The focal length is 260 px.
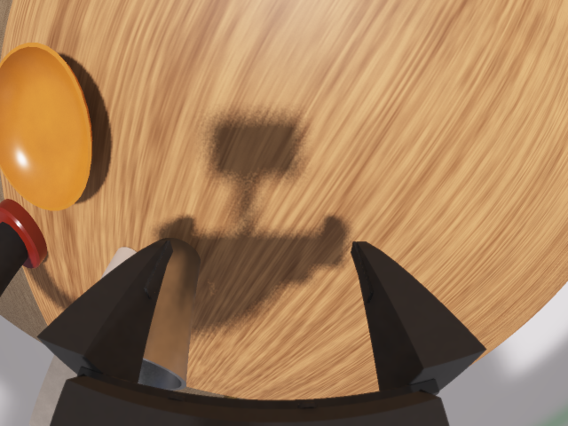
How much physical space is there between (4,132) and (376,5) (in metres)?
0.298

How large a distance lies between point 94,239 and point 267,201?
17.4cm

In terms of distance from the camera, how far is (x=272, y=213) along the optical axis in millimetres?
191

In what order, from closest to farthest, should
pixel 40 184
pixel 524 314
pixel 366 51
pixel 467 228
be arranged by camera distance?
pixel 366 51 → pixel 40 184 → pixel 467 228 → pixel 524 314

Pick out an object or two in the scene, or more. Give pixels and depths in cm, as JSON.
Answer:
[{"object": "bowl", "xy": [43, 128], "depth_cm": 13.4}, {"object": "cup", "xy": [172, 321], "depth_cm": 14.1}]

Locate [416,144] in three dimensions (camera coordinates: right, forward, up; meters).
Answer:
(0.094, 0.163, 0.049)

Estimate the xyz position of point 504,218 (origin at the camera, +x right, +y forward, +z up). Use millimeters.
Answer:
(235, 205, -6)

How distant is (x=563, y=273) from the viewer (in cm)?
29.9

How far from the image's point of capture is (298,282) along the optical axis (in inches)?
9.26

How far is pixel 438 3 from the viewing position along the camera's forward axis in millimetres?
106

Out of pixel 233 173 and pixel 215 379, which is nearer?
pixel 233 173

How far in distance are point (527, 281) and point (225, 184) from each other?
1.578 ft

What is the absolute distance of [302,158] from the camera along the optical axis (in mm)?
168

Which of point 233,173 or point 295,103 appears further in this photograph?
point 233,173

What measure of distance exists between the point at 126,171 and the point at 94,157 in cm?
3.1

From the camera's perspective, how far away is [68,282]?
0.786 ft

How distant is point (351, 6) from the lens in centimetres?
11.3

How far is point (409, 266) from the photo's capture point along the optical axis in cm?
23.2
